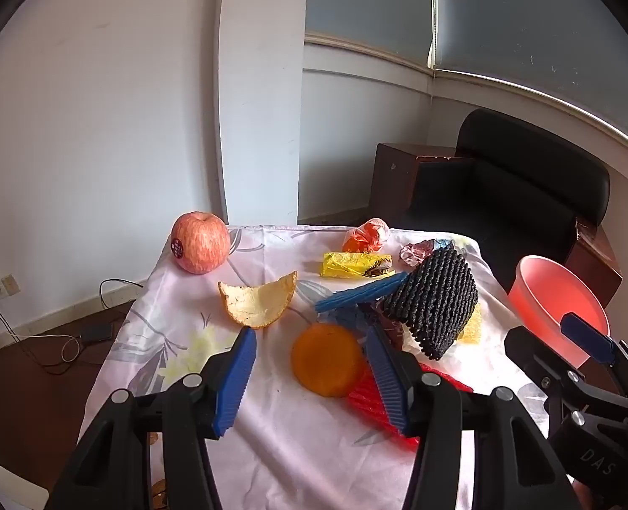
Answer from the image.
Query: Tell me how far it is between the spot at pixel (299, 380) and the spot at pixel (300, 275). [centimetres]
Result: Roughly 15.0 centimetres in a straight line.
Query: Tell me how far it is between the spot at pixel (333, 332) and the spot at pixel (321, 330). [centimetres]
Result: Roughly 1.2 centimetres in a straight line.
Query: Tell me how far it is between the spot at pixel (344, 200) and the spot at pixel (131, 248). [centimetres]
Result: Roughly 108.7 centimetres in a straight line.
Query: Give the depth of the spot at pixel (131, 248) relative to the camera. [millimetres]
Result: 804 millimetres, roughly.
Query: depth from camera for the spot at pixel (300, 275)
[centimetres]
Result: Roughly 33.6 centimetres.
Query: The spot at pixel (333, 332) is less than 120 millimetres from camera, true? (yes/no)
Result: no
